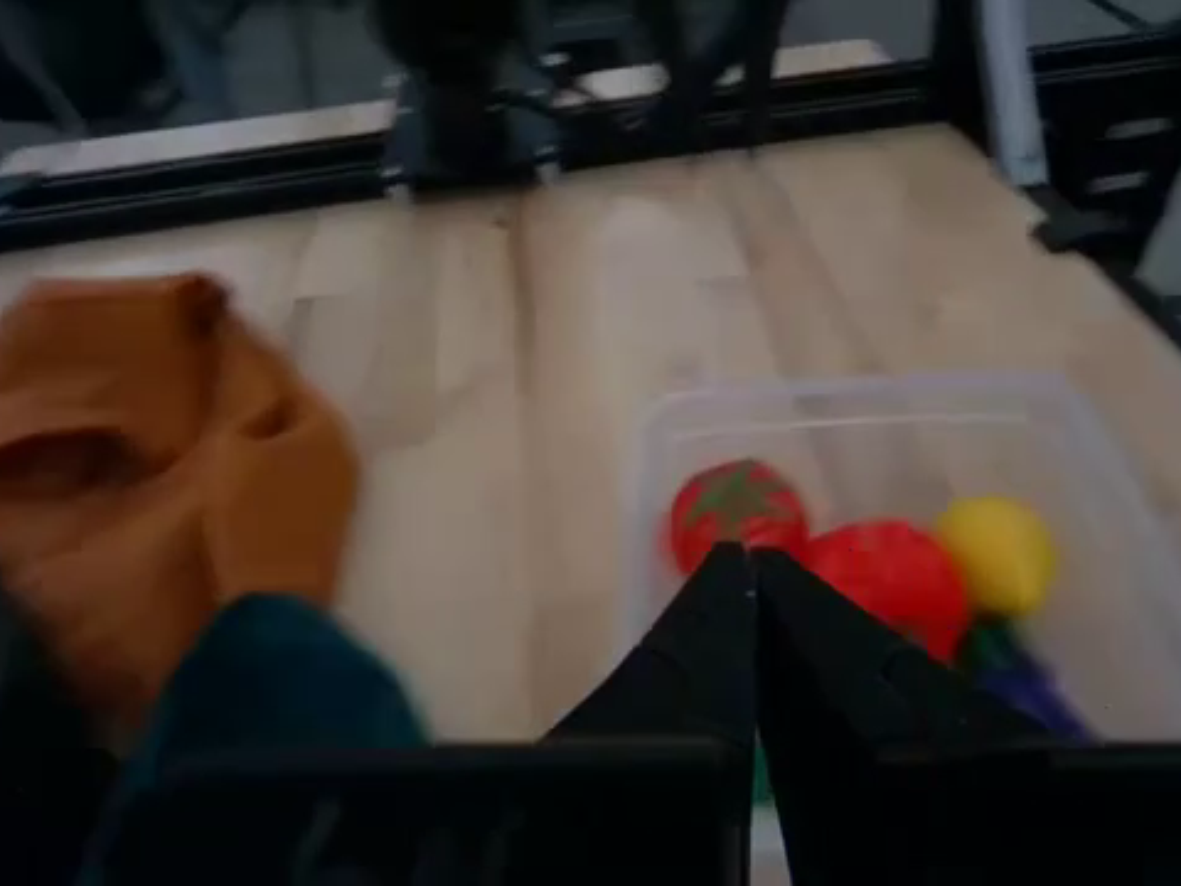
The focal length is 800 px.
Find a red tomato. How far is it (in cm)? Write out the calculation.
Position in the image: (734, 505)
Endpoints: (667, 524), (801, 504)
Size in pixels = sqrt((801 - 667)**2 + (524 - 504)**2) = 135 px
Actual size ~ 4.8 cm
Depth = focal length * actual size / size in pixels = 800 * 4.8 / 135 = 28.4 cm
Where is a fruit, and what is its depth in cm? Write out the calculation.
Position in the image: (992, 530)
Endpoints: (973, 498), (1032, 608)
Size in pixels = sqrt((1032 - 973)**2 + (608 - 498)**2) = 125 px
Actual size ~ 4.3 cm
Depth = focal length * actual size / size in pixels = 800 * 4.3 / 125 = 27.5 cm
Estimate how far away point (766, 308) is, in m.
0.457
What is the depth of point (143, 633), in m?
0.286
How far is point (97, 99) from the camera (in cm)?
205.1
